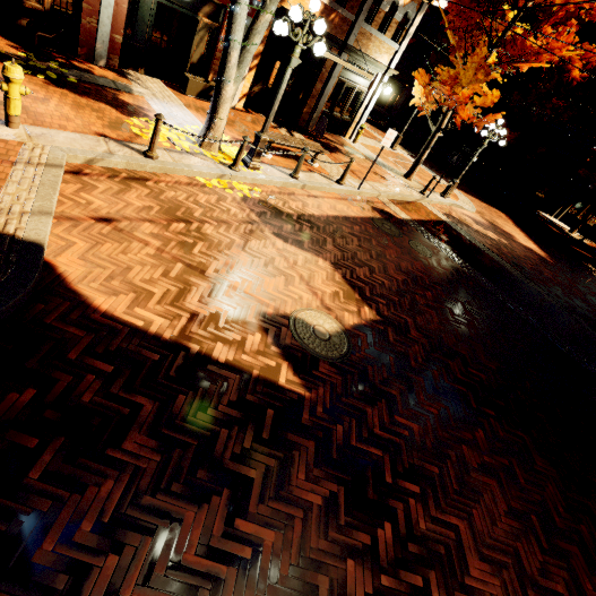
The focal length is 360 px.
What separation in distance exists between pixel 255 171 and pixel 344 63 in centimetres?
539

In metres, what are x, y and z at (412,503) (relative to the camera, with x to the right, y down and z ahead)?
(1.21, 2.18, 4.08)

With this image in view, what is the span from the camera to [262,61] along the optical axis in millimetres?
12301

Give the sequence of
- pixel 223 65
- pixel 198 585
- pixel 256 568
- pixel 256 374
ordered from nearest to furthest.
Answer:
pixel 198 585
pixel 256 568
pixel 256 374
pixel 223 65

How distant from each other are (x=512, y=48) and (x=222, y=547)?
51.6ft

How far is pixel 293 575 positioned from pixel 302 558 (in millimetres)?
151

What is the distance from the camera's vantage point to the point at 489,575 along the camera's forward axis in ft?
12.8

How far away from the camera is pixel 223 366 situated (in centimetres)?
424

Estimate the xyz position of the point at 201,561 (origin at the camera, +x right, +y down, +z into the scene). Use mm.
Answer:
(-733, 1979, 2844)

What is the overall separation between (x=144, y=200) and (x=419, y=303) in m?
5.72

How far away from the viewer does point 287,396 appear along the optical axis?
4.36 metres

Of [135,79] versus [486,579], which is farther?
[135,79]

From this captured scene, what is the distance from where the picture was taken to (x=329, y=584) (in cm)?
316

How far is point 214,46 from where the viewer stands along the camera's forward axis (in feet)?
37.2

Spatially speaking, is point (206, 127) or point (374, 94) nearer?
point (206, 127)

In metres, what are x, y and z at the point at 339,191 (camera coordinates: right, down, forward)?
(1.26, -3.25, 10.85)

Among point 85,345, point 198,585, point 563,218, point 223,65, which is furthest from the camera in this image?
point 563,218

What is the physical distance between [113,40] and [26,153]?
674 centimetres

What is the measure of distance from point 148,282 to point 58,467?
239cm

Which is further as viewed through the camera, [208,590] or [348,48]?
[348,48]

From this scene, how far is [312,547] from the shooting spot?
3.29 m

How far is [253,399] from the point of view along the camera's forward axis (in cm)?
410

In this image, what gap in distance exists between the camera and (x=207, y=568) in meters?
2.83
